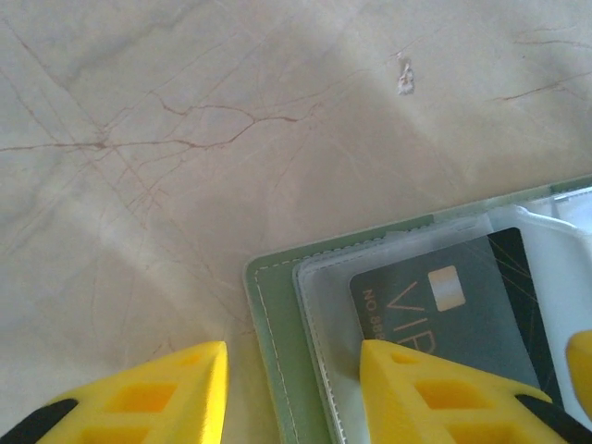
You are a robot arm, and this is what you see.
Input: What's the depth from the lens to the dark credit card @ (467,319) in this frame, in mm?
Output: About 103 millimeters.
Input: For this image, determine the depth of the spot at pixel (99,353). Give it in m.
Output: It's about 0.089 meters away.
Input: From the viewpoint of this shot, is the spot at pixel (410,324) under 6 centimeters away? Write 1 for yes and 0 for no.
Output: 0
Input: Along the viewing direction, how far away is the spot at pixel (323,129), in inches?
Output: Roughly 4.1 inches.
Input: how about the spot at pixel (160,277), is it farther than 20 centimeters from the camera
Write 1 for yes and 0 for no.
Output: 0
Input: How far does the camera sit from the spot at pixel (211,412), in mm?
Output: Somewhere near 77 millimeters.
